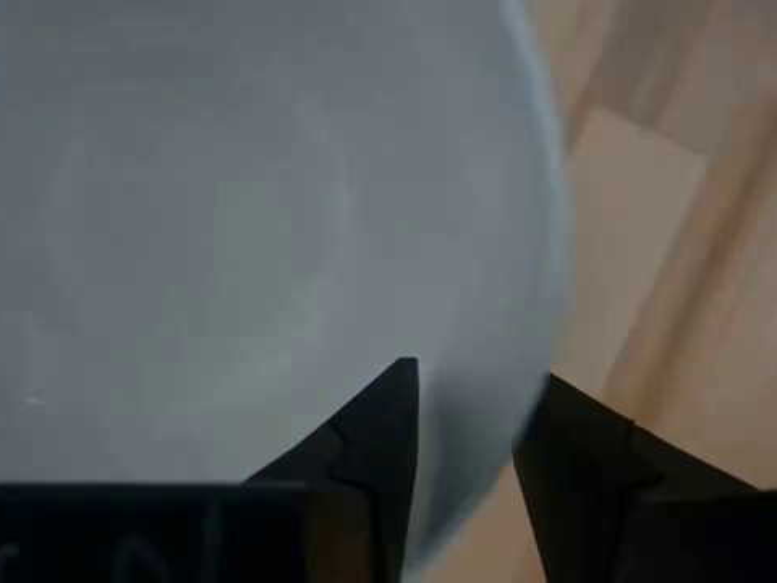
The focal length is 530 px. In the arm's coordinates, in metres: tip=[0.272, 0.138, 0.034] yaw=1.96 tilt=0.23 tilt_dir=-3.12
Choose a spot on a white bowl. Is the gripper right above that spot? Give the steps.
White bowl: at (211, 243)
Where the gripper would land: (447, 341)
Gap right in the picture ≈ -0.065 m
Gap up in the picture ≈ 0.029 m
Picture right, in the arm's axes = (cos(yaw), sin(yaw)) = (cos(1.96), sin(1.96)) = (-0.379, 0.925)
Picture up, in the arm's axes = (-sin(yaw), cos(yaw)) = (-0.925, -0.379)
Move = gap right × picture right + gap up × picture up = -0.065 × (-0.379, 0.925) + 0.029 × (-0.925, -0.379) = (-0.002, -0.071) m
Goal = tip + move = (0.272, 0.138) + (-0.002, -0.071) = (0.270, 0.067) m
Length of the move = √((-0.002)² + (-0.071)²) = 0.071 m
Lined up (within 0.02 m)? 0.071 ≥ 0.02, so no
